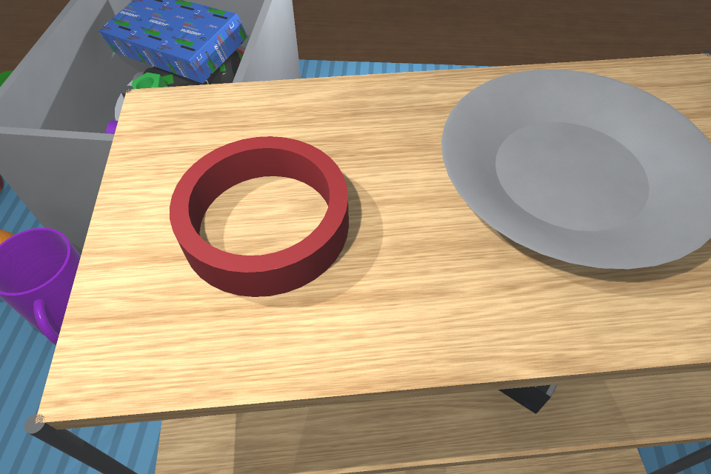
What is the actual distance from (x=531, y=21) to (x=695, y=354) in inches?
85.17

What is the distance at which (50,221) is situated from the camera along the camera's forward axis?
0.633m

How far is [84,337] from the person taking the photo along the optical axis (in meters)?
0.255

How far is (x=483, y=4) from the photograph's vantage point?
2.187 m

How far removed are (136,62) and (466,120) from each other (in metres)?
0.680

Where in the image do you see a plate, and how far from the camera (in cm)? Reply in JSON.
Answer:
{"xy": [581, 168], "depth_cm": 31.5}

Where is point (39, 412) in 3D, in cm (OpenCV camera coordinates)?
(-14.4, 8.0, 23.3)

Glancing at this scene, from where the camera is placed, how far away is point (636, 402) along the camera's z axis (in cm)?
39.5

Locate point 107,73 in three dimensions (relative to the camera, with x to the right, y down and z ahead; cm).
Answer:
(-35.8, -23.5, 73.9)

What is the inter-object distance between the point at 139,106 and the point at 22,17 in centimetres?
234.5

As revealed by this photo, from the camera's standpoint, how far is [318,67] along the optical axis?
0.933 m

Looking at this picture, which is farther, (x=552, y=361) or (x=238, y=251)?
(x=238, y=251)

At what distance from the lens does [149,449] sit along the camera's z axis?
1.783 feet

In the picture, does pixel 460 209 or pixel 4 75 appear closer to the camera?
pixel 460 209

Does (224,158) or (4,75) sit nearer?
(224,158)

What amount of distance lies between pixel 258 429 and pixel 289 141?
0.220m

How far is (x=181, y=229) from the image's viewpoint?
264mm

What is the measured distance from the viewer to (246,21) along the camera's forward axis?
79.5 cm

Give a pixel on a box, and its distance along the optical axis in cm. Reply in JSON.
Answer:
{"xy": [175, 35], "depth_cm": 63.4}
